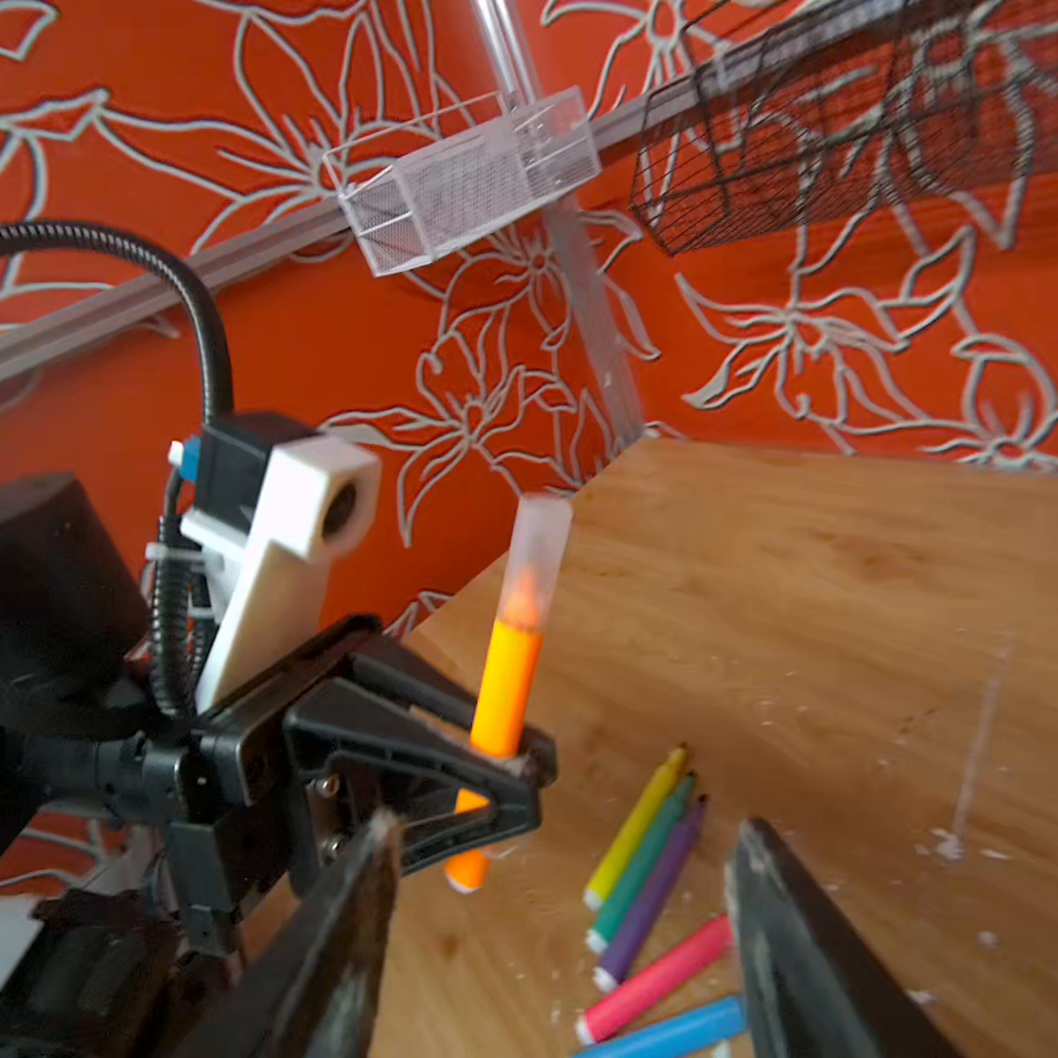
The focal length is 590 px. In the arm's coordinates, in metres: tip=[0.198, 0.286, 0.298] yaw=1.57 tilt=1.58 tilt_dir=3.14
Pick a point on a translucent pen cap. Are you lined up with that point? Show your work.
Translucent pen cap: at (544, 512)
Going straight down, the gripper lands: below the picture
Error right in the picture ~ 0.002 m
Error up in the picture ~ 0.088 m
Picture right, in the arm's axes = (cos(yaw), sin(yaw)) = (cos(1.57), sin(1.57)) = (0.001, 1.000)
Picture up, in the arm's axes = (-sin(yaw), cos(yaw)) = (-1.000, 0.001)
Move = error right * picture right + error up * picture up = 0.002 * (0.001, 1.000) + 0.088 * (-1.000, 0.001) = (-0.088, 0.002) m
Target = tip + move = (0.198, 0.286) + (-0.088, 0.002) = (0.110, 0.288) m
Length of the move = sqrt((-0.088)**2 + 0.002**2) = 0.088 m
Lined up (within 0.02 m)? 0.088 >= 0.02, so no
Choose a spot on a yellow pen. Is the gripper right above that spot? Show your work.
Yellow pen: at (667, 773)
Going straight down, the gripper lands: below the picture
Error right in the picture ~ -0.025 m
Error up in the picture ~ 0.237 m
Picture right, in the arm's axes = (cos(yaw), sin(yaw)) = (cos(1.57), sin(1.57)) = (0.001, 1.000)
Picture up, in the arm's axes = (-sin(yaw), cos(yaw)) = (-1.000, 0.001)
Move = error right * picture right + error up * picture up = -0.025 * (0.001, 1.000) + 0.237 * (-1.000, 0.001) = (-0.237, -0.025) m
Target = tip + move = (0.198, 0.286) + (-0.237, -0.025) = (-0.039, 0.261) m
Length of the move = sqrt((-0.237)**2 + (-0.025)**2) = 0.238 m
Lined up (within 0.02 m)? 0.238 >= 0.02, so no
